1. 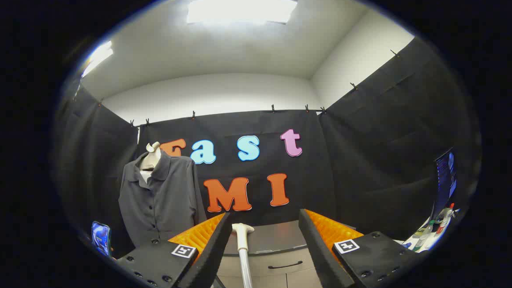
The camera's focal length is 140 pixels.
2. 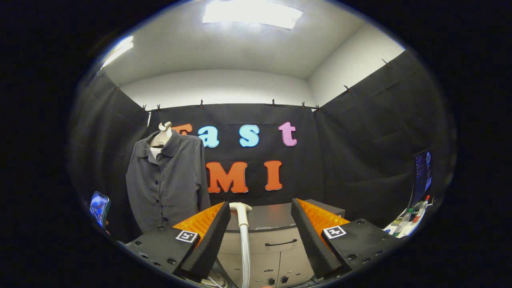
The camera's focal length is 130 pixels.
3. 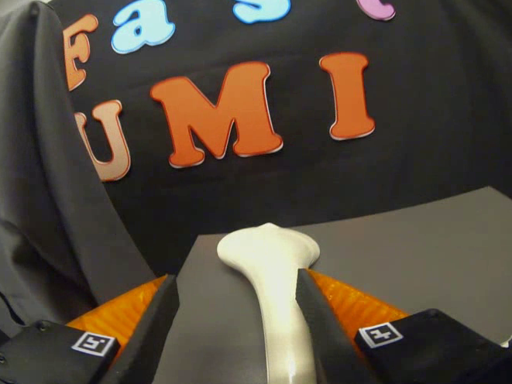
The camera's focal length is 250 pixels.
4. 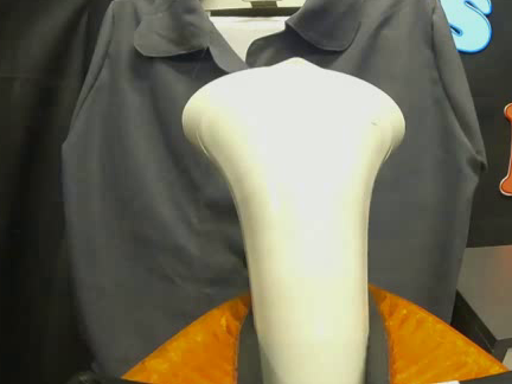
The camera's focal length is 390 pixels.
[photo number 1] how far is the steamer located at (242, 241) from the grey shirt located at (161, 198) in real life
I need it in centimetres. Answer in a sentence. It's about 38.5 cm.
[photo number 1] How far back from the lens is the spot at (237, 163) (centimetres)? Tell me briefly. 129.0 cm or so.
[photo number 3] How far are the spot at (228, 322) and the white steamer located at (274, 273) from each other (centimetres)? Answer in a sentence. I get 7.4 cm.
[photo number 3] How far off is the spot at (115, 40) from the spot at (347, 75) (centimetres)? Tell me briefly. ~85.3 cm
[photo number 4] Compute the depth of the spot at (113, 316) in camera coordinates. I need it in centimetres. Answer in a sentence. I'd estimate 38.6 cm.
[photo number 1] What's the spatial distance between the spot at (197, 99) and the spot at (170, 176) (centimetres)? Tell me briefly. roughly 223.7 cm
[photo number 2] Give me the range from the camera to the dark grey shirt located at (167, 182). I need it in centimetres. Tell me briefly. Maybe 45.1 cm.
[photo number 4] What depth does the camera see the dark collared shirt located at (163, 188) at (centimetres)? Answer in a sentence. Its depth is about 39.3 cm.
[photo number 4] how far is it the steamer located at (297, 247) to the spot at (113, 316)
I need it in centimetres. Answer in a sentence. They're about 34.7 cm apart.
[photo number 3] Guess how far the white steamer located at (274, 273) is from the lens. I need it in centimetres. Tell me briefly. Close to 22.3 cm.
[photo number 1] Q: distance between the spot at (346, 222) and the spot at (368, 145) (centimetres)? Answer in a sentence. My estimate is 88.4 cm.
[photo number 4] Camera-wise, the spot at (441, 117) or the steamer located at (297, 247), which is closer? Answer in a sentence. That's the steamer located at (297, 247).
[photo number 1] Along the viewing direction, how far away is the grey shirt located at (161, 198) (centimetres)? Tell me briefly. Close to 46.6 cm.
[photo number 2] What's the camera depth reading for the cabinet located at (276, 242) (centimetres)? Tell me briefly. Depth: 35.5 cm.
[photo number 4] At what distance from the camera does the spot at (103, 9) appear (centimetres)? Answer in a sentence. That's 116.9 cm.
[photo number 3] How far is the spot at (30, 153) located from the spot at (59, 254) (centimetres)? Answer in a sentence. My estimate is 9.7 cm.
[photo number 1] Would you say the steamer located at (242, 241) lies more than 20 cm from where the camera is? Yes.
